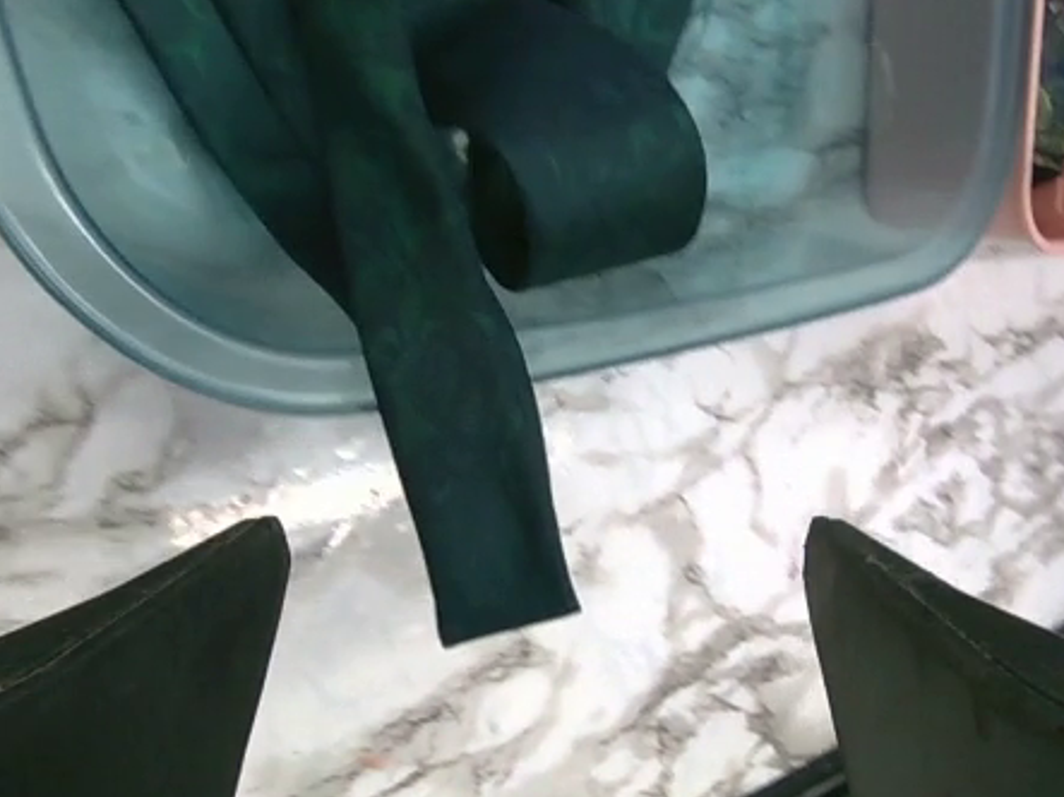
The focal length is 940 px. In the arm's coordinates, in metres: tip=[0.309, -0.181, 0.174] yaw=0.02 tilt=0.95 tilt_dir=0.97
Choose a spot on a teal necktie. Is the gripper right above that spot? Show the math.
Teal necktie: at (323, 49)
Going straight down, the gripper lands at: (213, 420)
Offset right in the image ≈ 0.018 m
Offset up in the image ≈ 0.097 m
Image right, in the arm's axes = (cos(yaw), sin(yaw)) = (cos(0.02), sin(0.02)) = (1.000, 0.020)
Image up, in the arm's axes = (-sin(yaw), cos(yaw)) = (-0.020, 1.000)
Move = offset right * image right + offset up * image up = 0.018 * (1.000, 0.020) + 0.097 * (-0.020, 1.000) = (0.016, 0.097) m
Goal = tip + move = (0.309, -0.181) + (0.016, 0.097) = (0.325, -0.084) m
Distance to move = sqrt(0.016^2 + 0.097^2) = 0.098 m
Lined up (within 0.02 m)? 0.098 >= 0.02, so no
